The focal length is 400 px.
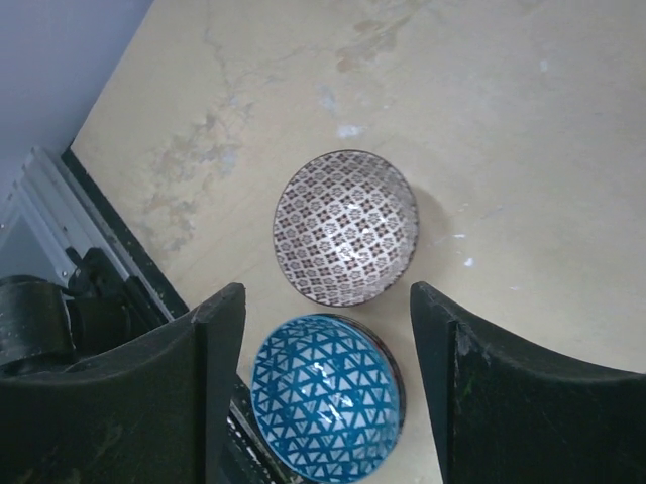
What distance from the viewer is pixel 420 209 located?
32.6cm

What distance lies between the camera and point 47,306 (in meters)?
0.352

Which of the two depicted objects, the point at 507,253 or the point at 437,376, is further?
the point at 507,253

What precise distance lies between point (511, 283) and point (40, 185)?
23.91 inches

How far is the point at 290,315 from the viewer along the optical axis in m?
0.372

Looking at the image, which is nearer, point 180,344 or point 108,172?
point 180,344

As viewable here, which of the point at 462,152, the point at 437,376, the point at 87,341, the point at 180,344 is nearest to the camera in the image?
the point at 180,344

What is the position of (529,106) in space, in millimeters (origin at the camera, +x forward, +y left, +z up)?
(295, -150, 106)

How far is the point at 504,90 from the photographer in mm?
304

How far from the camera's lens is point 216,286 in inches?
16.21

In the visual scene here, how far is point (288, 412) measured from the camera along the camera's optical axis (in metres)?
0.315

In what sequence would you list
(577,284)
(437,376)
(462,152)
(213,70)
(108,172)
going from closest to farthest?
(437,376) → (577,284) → (462,152) → (213,70) → (108,172)

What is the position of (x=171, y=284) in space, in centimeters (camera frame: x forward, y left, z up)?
(44.0, 17.7, -4.2)

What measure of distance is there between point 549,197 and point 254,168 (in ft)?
0.867

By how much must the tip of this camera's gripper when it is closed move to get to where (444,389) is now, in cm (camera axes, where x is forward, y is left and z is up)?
(-4.4, -3.2, -2.2)

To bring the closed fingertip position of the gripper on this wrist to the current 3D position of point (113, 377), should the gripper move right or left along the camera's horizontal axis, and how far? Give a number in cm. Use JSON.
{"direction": "left", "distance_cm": 3.3}

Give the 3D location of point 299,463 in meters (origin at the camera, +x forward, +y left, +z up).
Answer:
(0.285, 0.022, -0.157)

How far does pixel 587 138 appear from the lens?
0.912ft

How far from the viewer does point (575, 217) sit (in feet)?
0.913

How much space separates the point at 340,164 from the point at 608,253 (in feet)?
0.649

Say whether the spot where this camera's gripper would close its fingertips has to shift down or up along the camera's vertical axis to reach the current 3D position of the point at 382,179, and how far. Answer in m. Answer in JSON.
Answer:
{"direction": "up", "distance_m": 0.066}

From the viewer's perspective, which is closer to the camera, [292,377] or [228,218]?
[292,377]

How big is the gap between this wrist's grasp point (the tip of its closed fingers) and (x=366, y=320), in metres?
0.199

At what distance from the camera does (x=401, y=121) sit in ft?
1.105

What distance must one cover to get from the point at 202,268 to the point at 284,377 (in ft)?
0.536

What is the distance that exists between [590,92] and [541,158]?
0.182 feet

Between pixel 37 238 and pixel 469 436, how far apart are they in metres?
0.634
